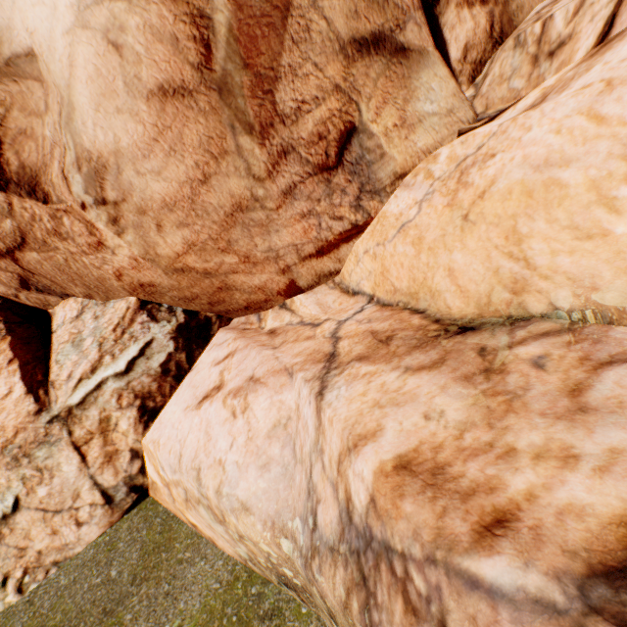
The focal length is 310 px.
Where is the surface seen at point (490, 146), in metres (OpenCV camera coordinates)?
(2.57, -2.43, 4.55)

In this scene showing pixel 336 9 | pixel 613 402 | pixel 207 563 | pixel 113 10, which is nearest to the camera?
pixel 613 402

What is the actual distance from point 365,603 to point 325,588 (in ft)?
2.21

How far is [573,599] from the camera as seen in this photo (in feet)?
4.47

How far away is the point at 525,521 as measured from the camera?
1.71m

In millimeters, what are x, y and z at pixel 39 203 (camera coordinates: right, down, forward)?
(-4910, -1976, 5621)

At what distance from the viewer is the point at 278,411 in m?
4.87

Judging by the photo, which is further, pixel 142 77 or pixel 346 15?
pixel 346 15

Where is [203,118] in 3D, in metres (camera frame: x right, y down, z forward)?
(-1.73, -3.07, 4.92)

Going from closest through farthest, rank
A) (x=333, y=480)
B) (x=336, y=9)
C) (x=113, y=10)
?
(x=333, y=480), (x=113, y=10), (x=336, y=9)

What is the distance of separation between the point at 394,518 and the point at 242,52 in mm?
6485

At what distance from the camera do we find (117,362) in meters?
6.50

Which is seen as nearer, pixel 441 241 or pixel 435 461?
pixel 435 461

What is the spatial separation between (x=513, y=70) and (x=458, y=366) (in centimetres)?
657

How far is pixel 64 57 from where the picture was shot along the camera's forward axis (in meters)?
4.61

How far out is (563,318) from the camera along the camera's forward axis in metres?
3.30

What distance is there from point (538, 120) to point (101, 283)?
802cm

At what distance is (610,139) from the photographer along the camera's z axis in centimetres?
318

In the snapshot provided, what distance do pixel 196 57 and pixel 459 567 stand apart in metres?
6.46

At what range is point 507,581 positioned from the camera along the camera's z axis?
4.97 feet

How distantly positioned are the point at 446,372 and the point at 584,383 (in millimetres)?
1115

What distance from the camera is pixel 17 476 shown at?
19.4 feet

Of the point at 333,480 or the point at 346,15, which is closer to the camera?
the point at 333,480
